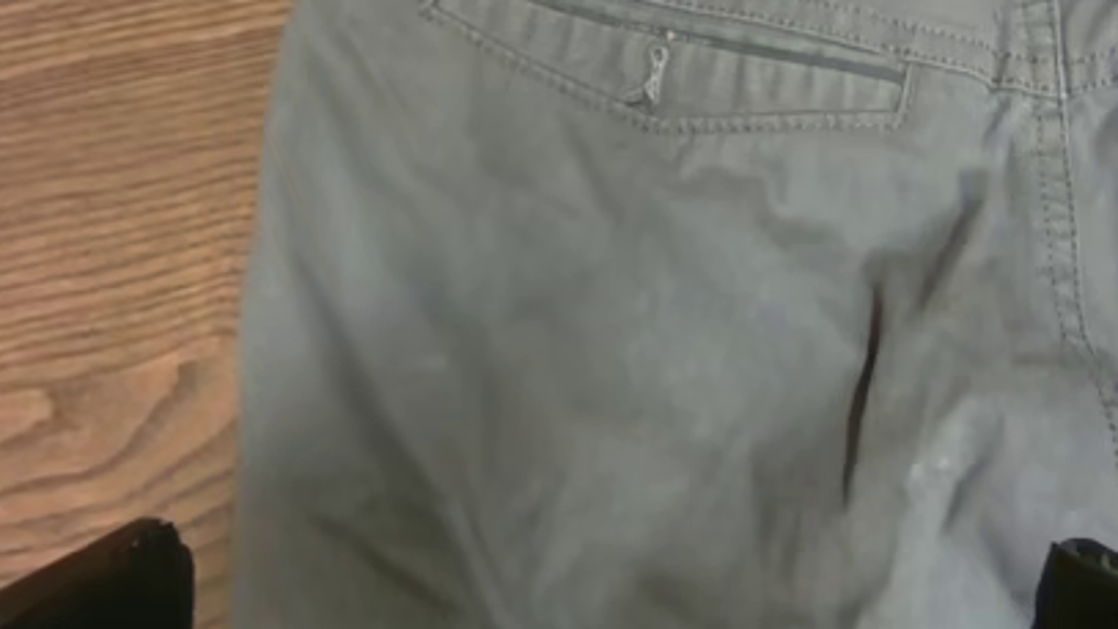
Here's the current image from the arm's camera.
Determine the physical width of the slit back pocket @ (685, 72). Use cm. About 3.5cm across.
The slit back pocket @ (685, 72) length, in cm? around 13.6cm
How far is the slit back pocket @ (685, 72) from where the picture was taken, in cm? Estimated at 25.4cm.
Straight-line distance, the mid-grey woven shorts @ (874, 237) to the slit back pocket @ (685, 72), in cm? Just about 7.1cm.
